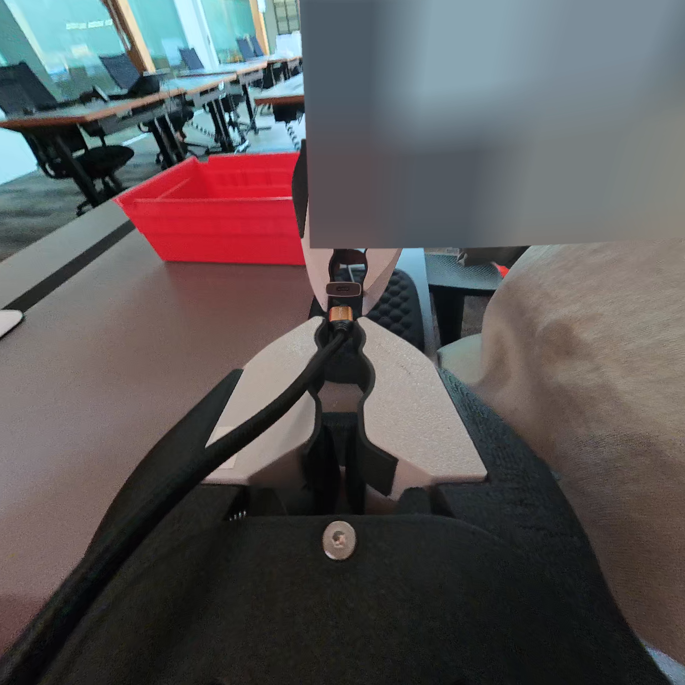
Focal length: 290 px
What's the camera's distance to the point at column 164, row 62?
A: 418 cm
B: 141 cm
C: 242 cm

A: 418 cm

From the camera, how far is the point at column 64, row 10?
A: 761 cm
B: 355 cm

B: 355 cm

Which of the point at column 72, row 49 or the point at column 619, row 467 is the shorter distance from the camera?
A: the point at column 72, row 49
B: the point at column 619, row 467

B: the point at column 619, row 467

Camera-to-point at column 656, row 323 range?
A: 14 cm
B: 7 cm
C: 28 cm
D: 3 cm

A: 14 cm

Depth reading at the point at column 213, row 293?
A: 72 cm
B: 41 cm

B: 41 cm

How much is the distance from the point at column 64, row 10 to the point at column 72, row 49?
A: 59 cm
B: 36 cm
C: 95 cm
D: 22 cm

B: 36 cm

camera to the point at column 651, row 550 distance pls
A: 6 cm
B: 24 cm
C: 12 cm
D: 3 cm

C: 12 cm

